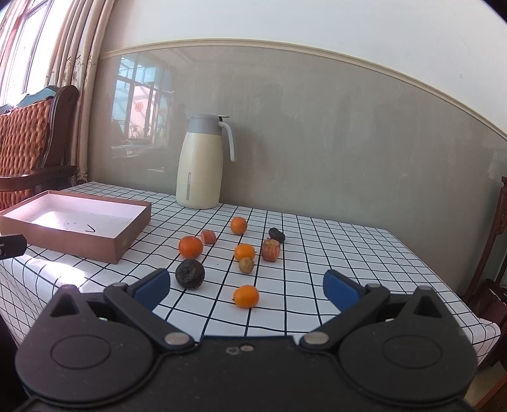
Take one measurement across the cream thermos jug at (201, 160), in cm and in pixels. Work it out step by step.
Physical size ≈ 12.9 cm
Opposite edges: (179, 156), (223, 165)
Apparent size = √((223 - 179)² + (165 - 156)²) = 45 px
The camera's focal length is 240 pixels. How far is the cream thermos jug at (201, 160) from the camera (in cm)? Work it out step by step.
Distance from the camera = focal length · physical size / apparent size = 240 · 12.9 / 45 = 68.8 cm
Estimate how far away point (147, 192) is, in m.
0.763
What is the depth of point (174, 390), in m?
0.038
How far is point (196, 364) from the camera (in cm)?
4.7
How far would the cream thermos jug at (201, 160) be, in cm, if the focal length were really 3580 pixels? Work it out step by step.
Distance from the camera = focal length · physical size / apparent size = 3580 · 12.9 / 45 = 1026.3 cm
